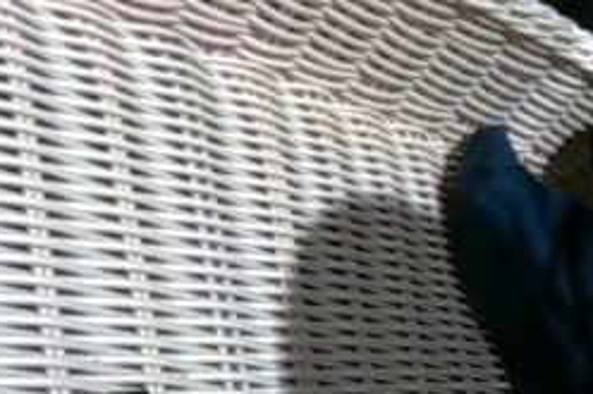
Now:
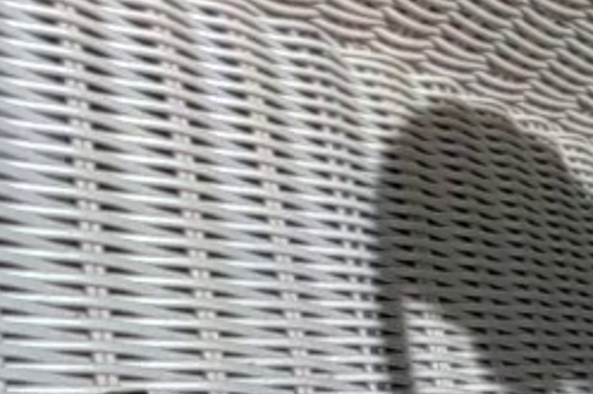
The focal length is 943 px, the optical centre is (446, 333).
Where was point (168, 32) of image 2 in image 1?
[15, 33]
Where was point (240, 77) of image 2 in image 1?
[94, 80]
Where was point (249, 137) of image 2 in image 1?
[102, 138]
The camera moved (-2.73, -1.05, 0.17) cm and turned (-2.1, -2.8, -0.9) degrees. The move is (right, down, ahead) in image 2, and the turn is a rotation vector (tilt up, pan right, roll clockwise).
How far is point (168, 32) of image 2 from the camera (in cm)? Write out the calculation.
In image 1: (15, 33)
Lens distortion: too large to triangulate
Estimated depth ~ 24.9 cm
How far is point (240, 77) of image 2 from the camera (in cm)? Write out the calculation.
In image 1: (94, 80)
Lens distortion: small
Corrected for the turn = (94, 80) rotated by (2.1, 2.8, 0.9) degrees = (146, 42)
Shift in x = 146 - 240 = -94 px
Pixels from centre = 146 - 446 = -300 px
Depth = (focal length * move right - pixels from centre * move ahead) / shift = (943 * (-2.73) - (-300) * 0.17) / (-94) = (-2574.39 - (-51)) / (-94) = -2523.39 / (-94) = 26.8 cm
